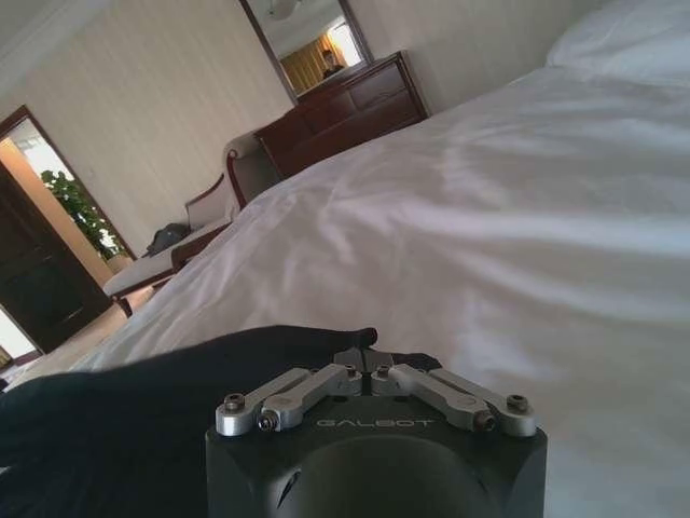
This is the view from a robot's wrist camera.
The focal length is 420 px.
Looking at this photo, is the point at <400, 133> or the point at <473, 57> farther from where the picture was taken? the point at <473, 57>
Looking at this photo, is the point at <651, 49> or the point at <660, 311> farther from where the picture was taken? the point at <651, 49>
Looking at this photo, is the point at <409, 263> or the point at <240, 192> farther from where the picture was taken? the point at <240, 192>
